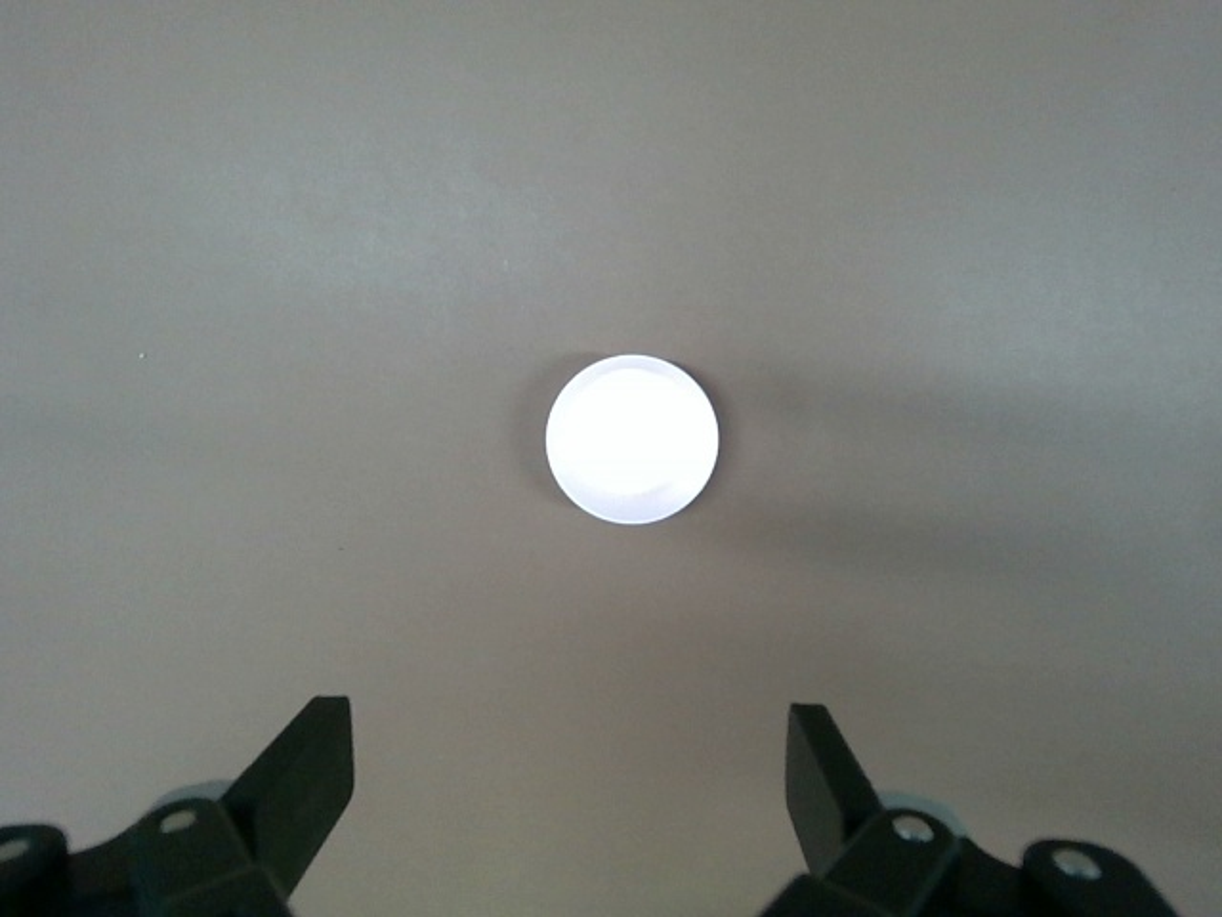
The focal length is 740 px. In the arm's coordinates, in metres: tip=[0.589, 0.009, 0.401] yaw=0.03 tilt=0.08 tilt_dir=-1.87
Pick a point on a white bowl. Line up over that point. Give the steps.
White bowl: pixel (631, 438)
Spot straight below the gripper: (618, 461)
Offset right in the image ≈ 0.010 m
Offset up in the image ≈ 0.017 m
Image right, in the arm's axes = (cos(yaw), sin(yaw)) = (cos(0.03), sin(0.03)) = (1.000, 0.030)
Image up, in the arm's axes = (-sin(yaw), cos(yaw)) = (-0.030, 1.000)
Move = offset right * image right + offset up * image up = 0.010 * (1.000, 0.030) + 0.017 * (-0.030, 1.000) = (0.009, 0.017) m
New position = tip + move = (0.589, 0.009) + (0.009, 0.017) = (0.598, 0.026) m
Distance to move = sqrt(0.009^2 + 0.017^2) = 0.019 m
Lined up before moving (within 0.02 m)? 0.019 < 0.02, so yes
